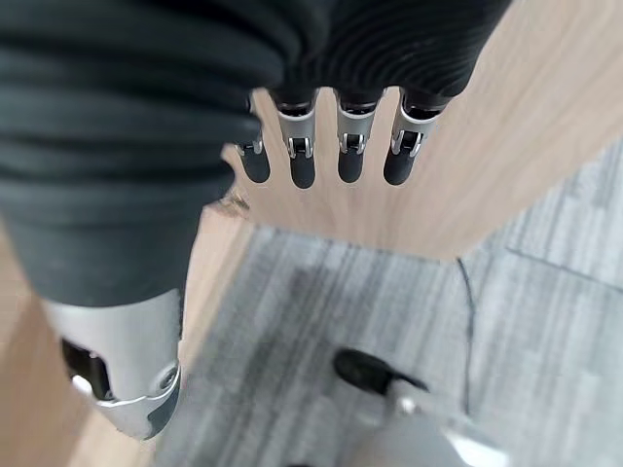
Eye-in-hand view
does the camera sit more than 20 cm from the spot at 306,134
no
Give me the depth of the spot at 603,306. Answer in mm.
About 587 mm.
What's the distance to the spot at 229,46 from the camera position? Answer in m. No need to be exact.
Approximately 0.05 m.
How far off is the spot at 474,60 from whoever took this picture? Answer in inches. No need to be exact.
It's about 3 in away.
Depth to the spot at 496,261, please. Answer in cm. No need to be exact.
The depth is 63 cm.
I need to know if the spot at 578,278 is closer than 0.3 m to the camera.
no
